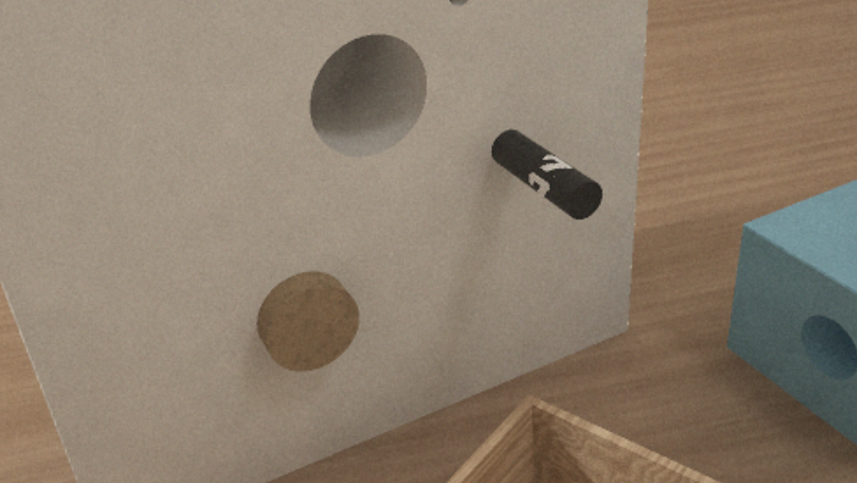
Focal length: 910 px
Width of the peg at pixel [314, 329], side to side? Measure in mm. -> roughly 28 millimeters
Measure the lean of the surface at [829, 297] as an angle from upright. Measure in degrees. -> roughly 0 deg
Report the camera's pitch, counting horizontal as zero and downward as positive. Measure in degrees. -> roughly 34 deg
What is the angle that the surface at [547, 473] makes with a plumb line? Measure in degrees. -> roughly 0 deg
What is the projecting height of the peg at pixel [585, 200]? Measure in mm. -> roughly 37 millimeters
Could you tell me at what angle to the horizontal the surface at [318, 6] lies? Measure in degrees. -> roughly 90 deg
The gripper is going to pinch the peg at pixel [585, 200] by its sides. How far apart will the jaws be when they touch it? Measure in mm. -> roughly 11 millimeters
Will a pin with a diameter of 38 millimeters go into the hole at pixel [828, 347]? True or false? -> false
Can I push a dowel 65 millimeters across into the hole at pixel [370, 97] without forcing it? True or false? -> false
